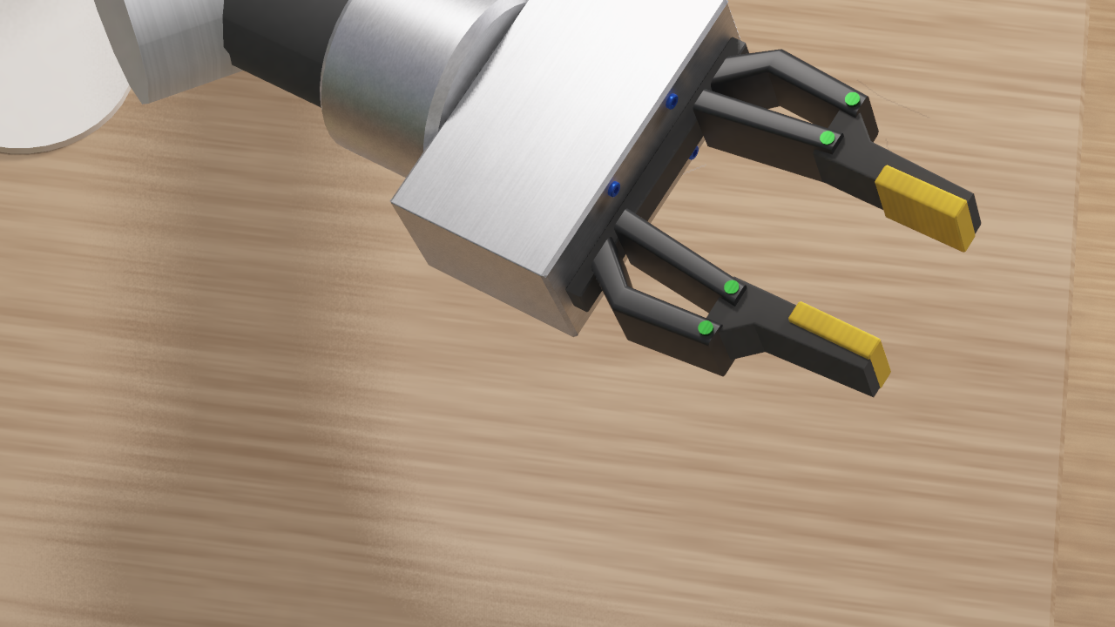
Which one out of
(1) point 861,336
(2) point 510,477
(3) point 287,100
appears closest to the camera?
(1) point 861,336

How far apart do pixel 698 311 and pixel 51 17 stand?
1.019 ft

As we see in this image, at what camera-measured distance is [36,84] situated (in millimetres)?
1309

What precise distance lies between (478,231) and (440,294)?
12.42 inches

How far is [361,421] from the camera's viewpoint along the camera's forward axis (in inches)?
48.30

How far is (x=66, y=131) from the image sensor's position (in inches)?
51.03

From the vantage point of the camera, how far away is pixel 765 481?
121.4 cm

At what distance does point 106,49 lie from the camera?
1320mm

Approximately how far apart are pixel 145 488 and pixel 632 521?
0.627 ft

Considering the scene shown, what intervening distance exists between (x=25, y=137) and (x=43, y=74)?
0.03 meters

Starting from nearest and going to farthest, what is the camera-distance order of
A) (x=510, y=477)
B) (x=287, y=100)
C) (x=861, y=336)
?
(x=861, y=336) → (x=510, y=477) → (x=287, y=100)

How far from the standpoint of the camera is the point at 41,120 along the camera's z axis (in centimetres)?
129.9

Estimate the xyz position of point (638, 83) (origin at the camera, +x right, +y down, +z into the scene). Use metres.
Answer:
(0.025, -0.071, 0.955)

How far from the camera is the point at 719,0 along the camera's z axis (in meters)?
0.96

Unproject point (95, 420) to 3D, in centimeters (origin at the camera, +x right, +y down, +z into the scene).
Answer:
(-18.3, 4.2, 122.6)

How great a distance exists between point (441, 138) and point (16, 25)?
1.372 ft

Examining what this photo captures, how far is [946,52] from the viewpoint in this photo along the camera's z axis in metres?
1.33

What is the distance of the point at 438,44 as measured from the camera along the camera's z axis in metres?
0.96

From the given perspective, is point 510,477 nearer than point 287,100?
Yes

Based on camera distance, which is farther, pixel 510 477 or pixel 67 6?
pixel 67 6

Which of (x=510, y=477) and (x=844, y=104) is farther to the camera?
(x=510, y=477)

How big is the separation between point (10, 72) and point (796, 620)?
413 mm

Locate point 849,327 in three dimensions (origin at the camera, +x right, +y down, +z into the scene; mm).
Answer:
(86, 4, 913)
